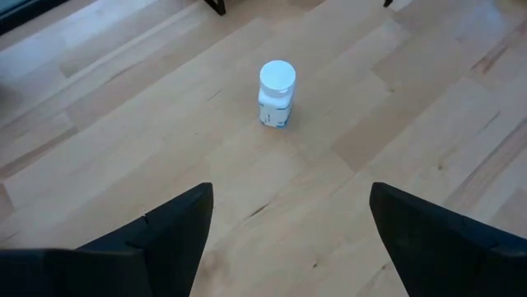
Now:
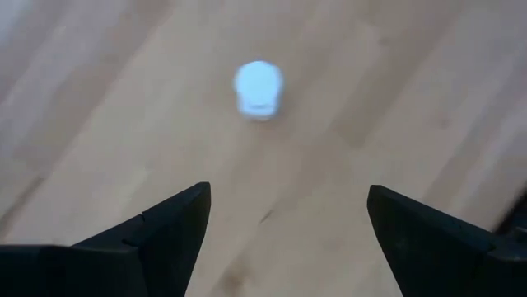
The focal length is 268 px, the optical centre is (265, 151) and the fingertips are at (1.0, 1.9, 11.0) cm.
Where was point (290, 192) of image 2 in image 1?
[285, 194]
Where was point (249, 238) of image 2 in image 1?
[235, 229]
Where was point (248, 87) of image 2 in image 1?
[269, 76]
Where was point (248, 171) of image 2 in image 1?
[250, 167]
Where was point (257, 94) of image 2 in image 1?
[275, 82]
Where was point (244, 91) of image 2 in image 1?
[265, 79]
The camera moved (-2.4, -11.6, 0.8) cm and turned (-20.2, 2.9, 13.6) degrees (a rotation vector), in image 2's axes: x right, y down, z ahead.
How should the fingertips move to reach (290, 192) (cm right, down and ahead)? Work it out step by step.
Same point in image 1: (285, 194)
Lens distortion: small
Corrected for the turn = (285, 194) rotated by (20.2, -2.9, -13.6) degrees = (270, 95)
Disparity in y = 95 − 192 = -97 px
Pixels from centre = 95 − 151 = -56 px
Depth = (focal length × move down − pixels from centre × move ahead) / disparity = (268 × (-11.6) − (-56) × 0.8) / (-97) = (-3108.8 − (-44.8)) / (-97) = -3064 / (-97) = 31.6 cm
Right of the camera = (x − centre x) × depth / focal length = (290 − 265) × 31.6 / 268 = 2.9 cm
Down from the camera = (y − centre y) × depth / focal length = (192 − 151) × 31.6 / 268 = 4.8 cm
From the fingertips = (right, down, depth) − fingertips = (2.9, 4.8, 31.6) − (1.0, 1.9, 11.0) = (1.9, 2.9, 20.6) cm
Would the fingertips close on that exact spot? no
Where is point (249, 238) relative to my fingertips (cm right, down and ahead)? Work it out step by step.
Same point in image 1: (235, 229)
Lens distortion: small
Corrected for the turn = (235, 229) rotated by (20.2, -2.9, -13.6) degrees = (230, 140)
Disparity in y = 140 − 238 = -98 px
Pixels from centre = 140 − 151 = -11 px
Depth = (focal length × move down − pixels from centre × move ahead) / disparity = (268 × (-11.6) − (-11) × 0.8) / (-98) = (-3108.8 − (-8.8)) / (-98) = -3100 / (-98) = 31.6 cm
Right of the camera = (x − centre x) × depth / focal length = (249 − 265) × 31.6 / 268 = -1.9 cm
Down from the camera = (y − centre y) × depth / focal length = (238 − 151) × 31.6 / 268 = 10.3 cm
From the fingertips = (right, down, depth) − fingertips = (-1.9, 10.3, 31.6) − (1.0, 1.9, 11.0) = (-2.9, 8.4, 20.6) cm
Would the fingertips close on that exact spot? no
